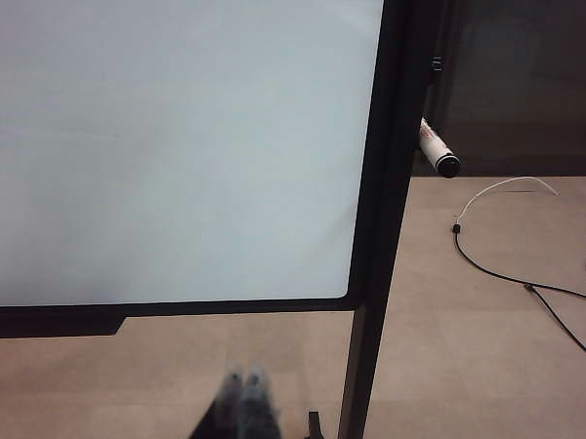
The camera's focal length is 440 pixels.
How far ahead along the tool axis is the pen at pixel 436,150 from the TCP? 0.230 metres
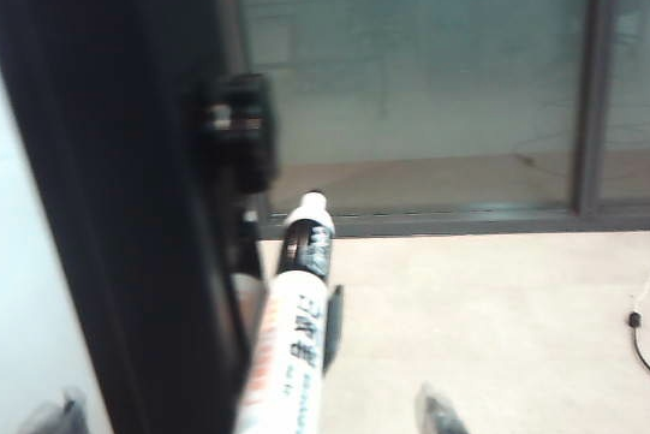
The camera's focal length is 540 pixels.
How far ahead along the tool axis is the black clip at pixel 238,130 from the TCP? 0.021 metres
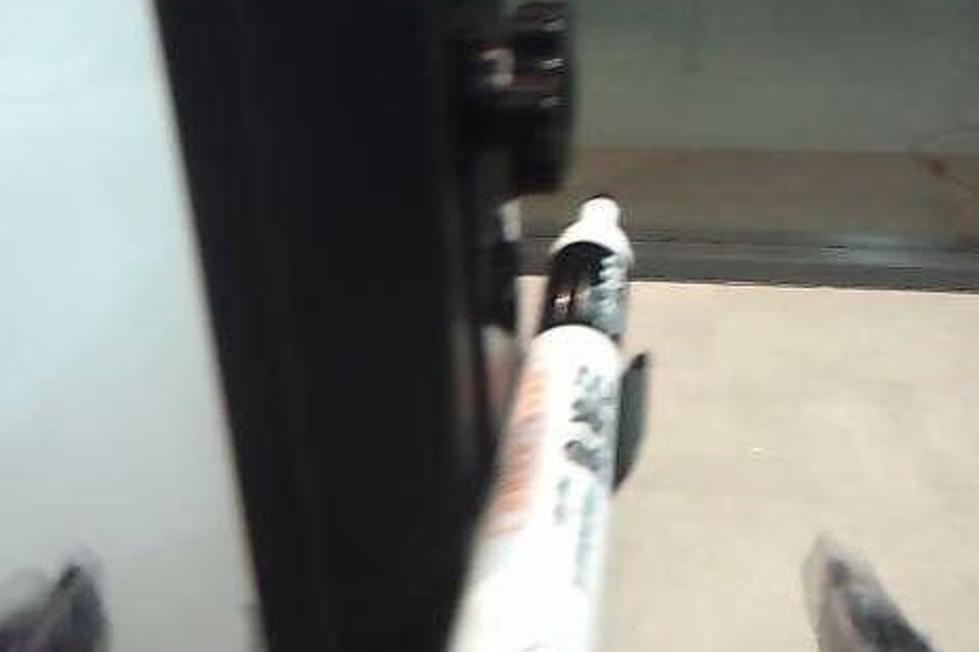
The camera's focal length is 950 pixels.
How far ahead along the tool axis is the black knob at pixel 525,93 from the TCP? 0.030 metres
